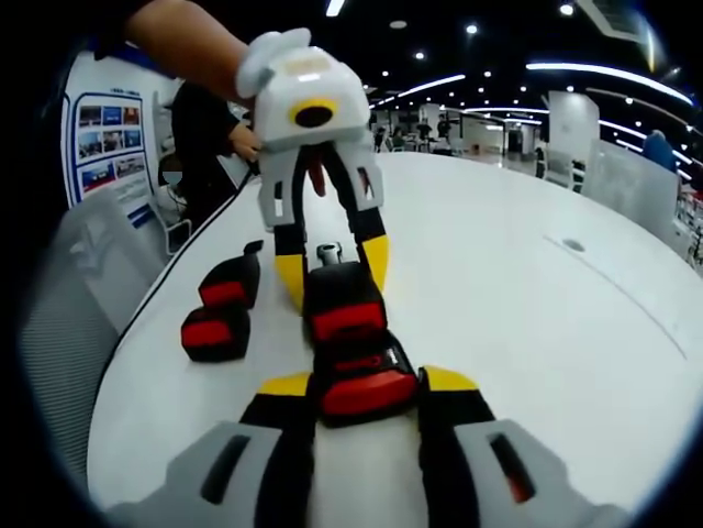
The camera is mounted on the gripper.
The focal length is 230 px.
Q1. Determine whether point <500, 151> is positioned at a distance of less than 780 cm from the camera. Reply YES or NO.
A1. YES

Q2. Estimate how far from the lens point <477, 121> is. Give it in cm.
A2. Estimated at 442.6 cm.

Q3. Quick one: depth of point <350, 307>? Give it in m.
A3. Its depth is about 0.133 m.

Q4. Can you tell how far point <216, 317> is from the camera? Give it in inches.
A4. Depth: 5.4 in.

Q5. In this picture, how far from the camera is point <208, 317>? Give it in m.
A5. The camera is 0.136 m from point <208, 317>.

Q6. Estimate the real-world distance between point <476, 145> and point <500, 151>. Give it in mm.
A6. The distance is about 679 mm.

